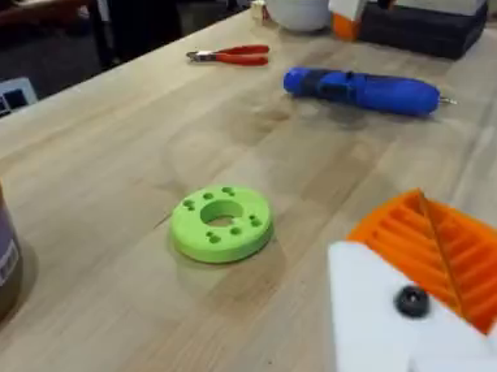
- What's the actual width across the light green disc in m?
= 0.087
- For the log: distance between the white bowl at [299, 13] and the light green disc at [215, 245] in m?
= 0.564
